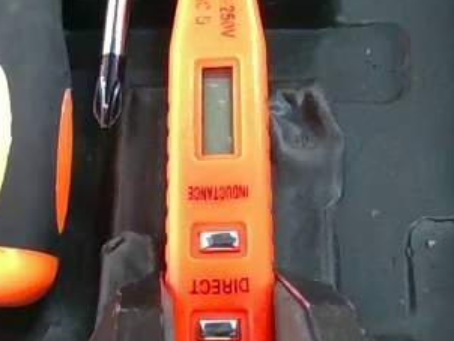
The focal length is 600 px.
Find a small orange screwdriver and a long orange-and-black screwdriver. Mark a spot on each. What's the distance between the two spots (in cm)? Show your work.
Small orange screwdriver: at (209, 150), depth ≈ 9.3 cm
Long orange-and-black screwdriver: at (5, 135), depth ≈ 11.4 cm
Difference in the image plane ≈ 3.8 cm
Depth difference = 11.4 - 9.3 = 2.1 cm
Distance = sqrt(difference in the image plane^2 + depth difference^2) = sqrt(3.8^2 + 2.1^2) = 4.3 cm
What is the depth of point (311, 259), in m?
0.112
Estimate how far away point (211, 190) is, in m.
0.092
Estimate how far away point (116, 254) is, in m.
0.109
